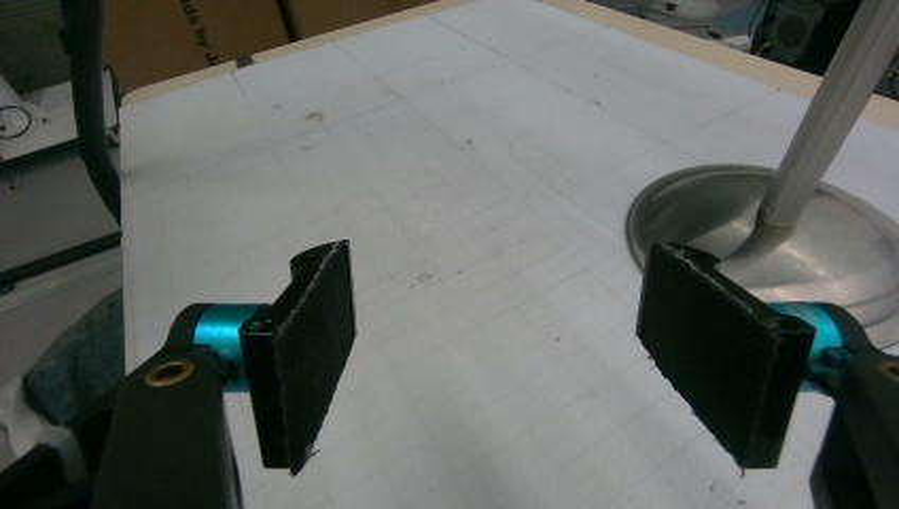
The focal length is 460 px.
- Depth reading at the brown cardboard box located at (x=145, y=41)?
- ~139.3 cm
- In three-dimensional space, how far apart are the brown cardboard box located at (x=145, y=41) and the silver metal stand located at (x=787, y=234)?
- ~171.7 cm
